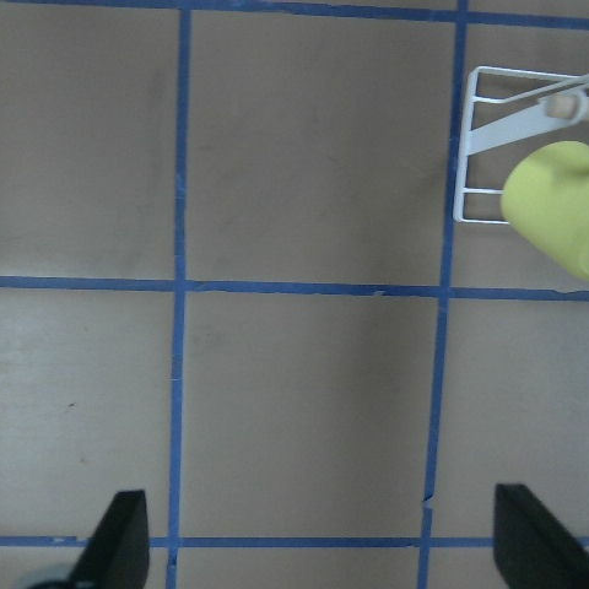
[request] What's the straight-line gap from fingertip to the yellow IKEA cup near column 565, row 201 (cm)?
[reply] Around 29.9 centimeters, I'd say.
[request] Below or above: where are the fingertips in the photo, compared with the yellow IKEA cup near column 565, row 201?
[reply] In the photo, the fingertips are below the yellow IKEA cup near column 565, row 201.
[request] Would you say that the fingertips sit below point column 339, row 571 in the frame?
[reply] No.
